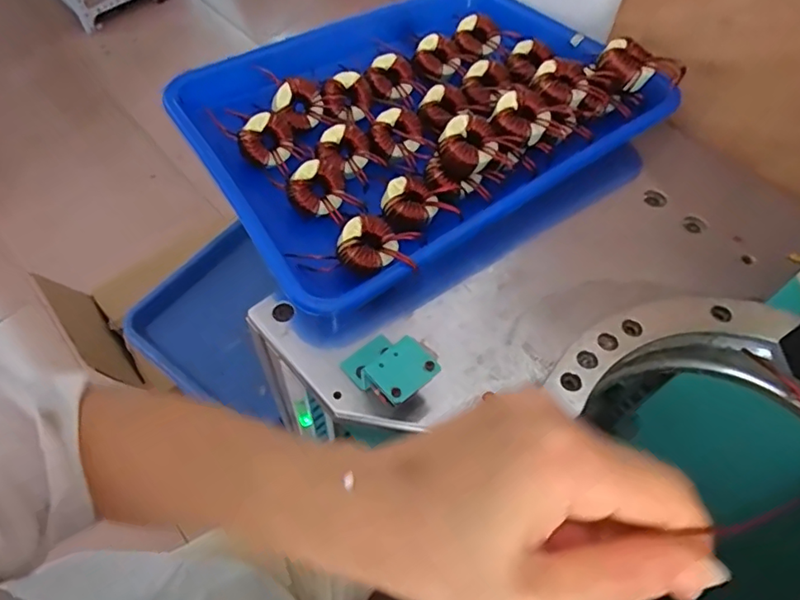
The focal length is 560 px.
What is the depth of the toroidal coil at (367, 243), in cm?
36.6
